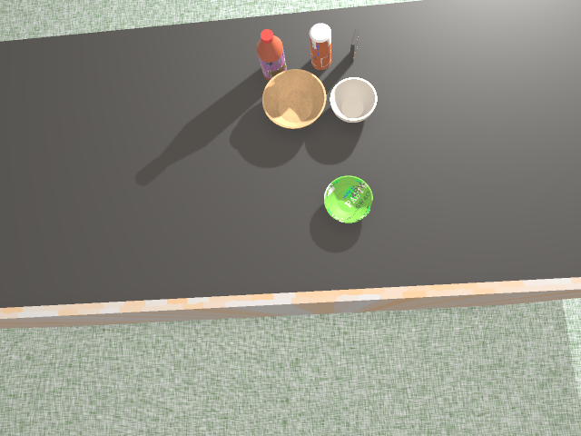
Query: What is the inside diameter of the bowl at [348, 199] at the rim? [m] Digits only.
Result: 0.11
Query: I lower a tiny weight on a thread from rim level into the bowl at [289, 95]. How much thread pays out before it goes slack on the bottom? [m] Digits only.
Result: 0.05
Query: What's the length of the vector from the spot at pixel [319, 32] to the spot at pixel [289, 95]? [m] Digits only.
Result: 0.18
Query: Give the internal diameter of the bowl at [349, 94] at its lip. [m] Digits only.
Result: 0.11
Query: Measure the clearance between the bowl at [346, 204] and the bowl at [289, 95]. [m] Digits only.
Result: 0.15
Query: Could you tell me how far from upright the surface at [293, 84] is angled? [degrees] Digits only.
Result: 43
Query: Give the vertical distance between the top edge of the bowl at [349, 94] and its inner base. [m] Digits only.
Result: 0.05
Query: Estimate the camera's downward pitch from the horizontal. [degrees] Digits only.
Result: 77
